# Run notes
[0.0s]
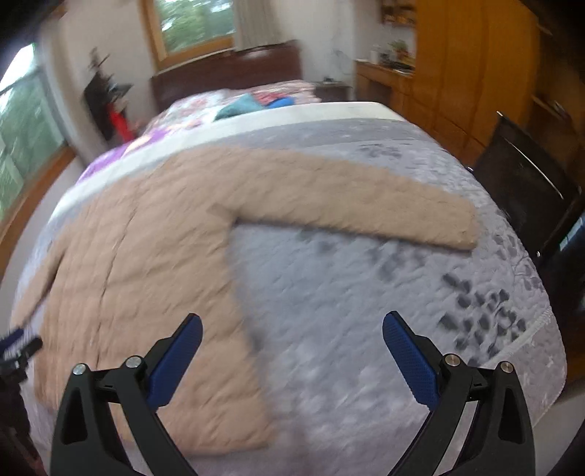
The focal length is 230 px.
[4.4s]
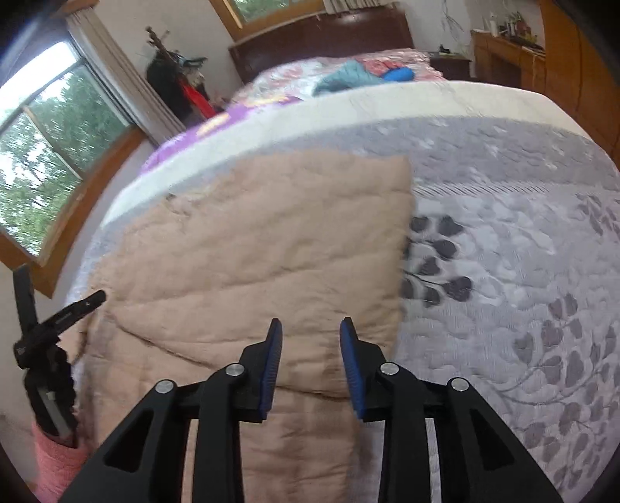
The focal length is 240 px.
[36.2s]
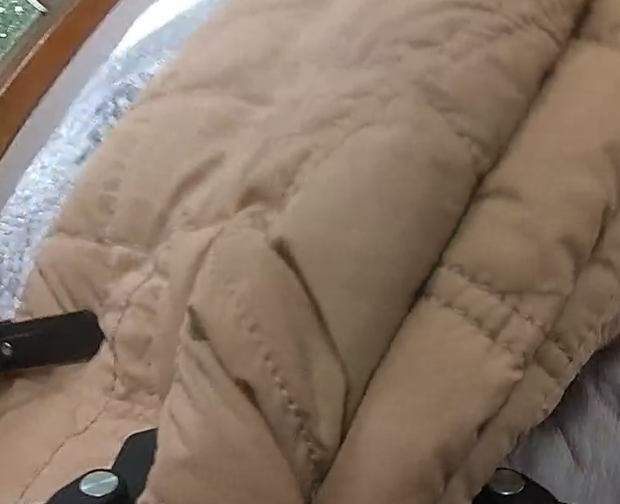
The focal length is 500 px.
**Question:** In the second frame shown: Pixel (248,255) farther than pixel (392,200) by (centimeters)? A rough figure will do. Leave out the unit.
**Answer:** 4

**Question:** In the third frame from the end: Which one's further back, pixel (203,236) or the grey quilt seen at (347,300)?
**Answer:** pixel (203,236)

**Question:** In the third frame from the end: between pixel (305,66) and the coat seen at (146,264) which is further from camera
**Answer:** pixel (305,66)

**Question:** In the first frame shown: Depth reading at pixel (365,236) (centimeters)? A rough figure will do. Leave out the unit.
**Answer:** 29

